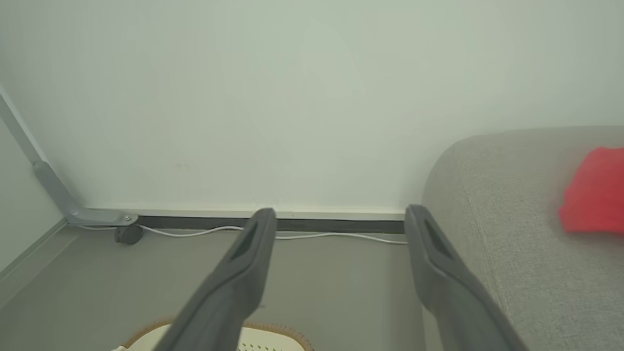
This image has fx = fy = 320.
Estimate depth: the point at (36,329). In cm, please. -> The depth is 72.3 centimeters.
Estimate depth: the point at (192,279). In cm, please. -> The depth is 78.6 centimeters.
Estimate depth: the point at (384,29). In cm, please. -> The depth is 57.0 centimeters.
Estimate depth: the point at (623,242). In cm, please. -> The depth is 23.7 centimeters.
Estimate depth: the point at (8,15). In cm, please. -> The depth is 69.6 centimeters.
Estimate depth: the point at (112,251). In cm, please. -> The depth is 91.7 centimeters.
